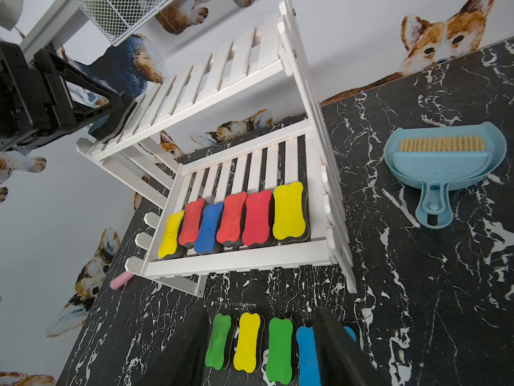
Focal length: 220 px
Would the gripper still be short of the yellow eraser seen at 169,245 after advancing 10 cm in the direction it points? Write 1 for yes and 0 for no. 1
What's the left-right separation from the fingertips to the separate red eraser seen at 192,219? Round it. The arm's lateral step to align the jaws with the separate red eraser seen at 192,219 is 11 cm left.
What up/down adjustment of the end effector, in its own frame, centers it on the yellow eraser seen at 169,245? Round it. The TCP, moving up or down in the gripper's frame to center on the yellow eraser seen at 169,245, needs to go 12 cm down.
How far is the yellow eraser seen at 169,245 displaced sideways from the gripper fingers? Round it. For the fingers to line up with the yellow eraser seen at 169,245, the hand should shift 14 cm left.
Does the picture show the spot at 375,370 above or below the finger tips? In the picture, the spot at 375,370 is below the finger tips.
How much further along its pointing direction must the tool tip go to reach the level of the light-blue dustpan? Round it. The remaining forward travel before the fingers are even with the light-blue dustpan is 24 cm.
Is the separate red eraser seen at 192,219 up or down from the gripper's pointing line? In the end effector's frame, pointing straight at the separate red eraser seen at 192,219 requires the gripper to move down.
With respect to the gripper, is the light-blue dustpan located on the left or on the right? With the gripper as reference, the light-blue dustpan sits to the right.
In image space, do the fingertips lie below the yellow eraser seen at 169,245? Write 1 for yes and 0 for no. 1.
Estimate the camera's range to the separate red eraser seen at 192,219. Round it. From the look of it, the separate red eraser seen at 192,219 is 33 cm from the camera.
